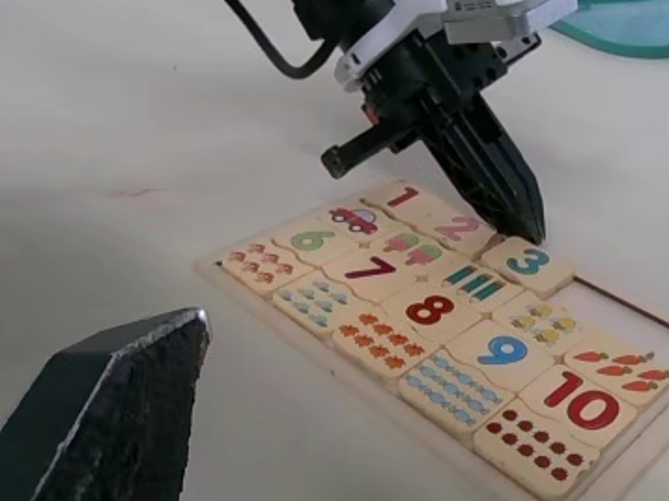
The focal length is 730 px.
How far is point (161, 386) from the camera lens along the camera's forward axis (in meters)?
0.087

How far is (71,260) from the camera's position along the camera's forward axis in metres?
0.335

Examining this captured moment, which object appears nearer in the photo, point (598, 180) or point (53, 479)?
point (53, 479)

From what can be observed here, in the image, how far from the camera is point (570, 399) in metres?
0.256

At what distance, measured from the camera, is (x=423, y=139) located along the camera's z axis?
1.112 feet

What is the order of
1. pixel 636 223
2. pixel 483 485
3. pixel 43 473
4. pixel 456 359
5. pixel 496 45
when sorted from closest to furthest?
pixel 43 473 → pixel 483 485 → pixel 456 359 → pixel 496 45 → pixel 636 223

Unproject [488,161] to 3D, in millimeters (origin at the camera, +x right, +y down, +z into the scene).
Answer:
(70, -39, 328)

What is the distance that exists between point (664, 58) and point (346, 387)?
47.2 cm

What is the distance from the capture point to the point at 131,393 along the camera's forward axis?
0.256ft

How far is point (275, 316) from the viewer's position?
299mm

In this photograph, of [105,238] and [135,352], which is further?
[105,238]

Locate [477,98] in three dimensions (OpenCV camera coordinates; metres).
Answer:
(0.064, -0.066, 0.324)

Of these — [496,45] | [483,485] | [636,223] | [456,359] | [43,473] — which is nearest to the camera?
[43,473]

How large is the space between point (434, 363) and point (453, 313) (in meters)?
0.033

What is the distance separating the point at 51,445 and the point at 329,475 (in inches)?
6.99

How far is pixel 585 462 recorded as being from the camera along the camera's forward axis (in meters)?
0.232

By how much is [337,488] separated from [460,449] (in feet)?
0.142

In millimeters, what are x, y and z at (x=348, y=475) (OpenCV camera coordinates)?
(5, 72, 231)

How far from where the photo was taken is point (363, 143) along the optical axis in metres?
0.339

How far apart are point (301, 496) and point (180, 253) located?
15.0cm

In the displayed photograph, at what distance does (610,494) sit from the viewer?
0.223m

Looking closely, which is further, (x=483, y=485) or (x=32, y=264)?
(x=32, y=264)

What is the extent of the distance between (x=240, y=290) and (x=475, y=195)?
11.7 centimetres
